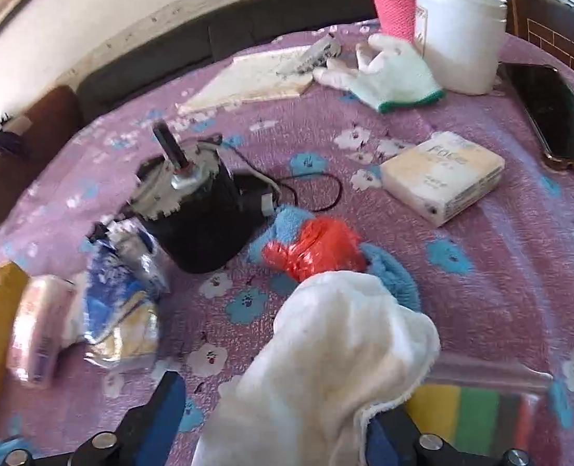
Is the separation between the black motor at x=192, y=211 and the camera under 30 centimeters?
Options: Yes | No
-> Yes
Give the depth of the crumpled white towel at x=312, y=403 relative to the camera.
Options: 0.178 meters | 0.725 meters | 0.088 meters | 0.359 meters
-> 0.088 meters
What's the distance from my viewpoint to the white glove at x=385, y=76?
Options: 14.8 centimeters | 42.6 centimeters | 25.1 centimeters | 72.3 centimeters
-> 25.1 centimeters
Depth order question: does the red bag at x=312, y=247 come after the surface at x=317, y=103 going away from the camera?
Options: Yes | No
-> No
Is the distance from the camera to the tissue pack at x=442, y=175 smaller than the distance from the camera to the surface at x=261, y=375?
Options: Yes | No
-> No
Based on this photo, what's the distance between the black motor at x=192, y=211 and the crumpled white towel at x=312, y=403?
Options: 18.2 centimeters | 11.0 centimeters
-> 11.0 centimeters
